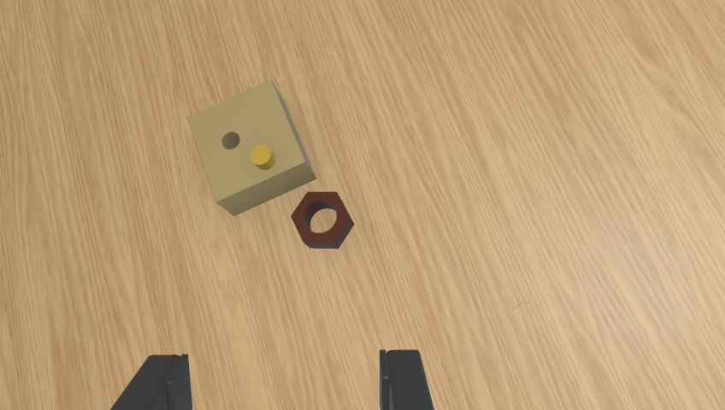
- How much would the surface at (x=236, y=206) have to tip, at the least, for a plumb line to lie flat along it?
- 0°
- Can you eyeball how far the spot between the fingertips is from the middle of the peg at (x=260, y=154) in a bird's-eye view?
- 15 centimeters
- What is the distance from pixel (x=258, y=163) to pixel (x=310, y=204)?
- 4 centimeters
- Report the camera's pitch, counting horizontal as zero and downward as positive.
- 70°
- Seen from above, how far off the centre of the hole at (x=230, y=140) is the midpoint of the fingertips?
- 17 centimeters
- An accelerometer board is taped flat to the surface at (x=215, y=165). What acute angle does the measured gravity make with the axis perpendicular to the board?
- 0°
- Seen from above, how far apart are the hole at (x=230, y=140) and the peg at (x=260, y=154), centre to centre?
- 3 centimeters
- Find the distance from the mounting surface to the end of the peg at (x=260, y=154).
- 1 centimeter
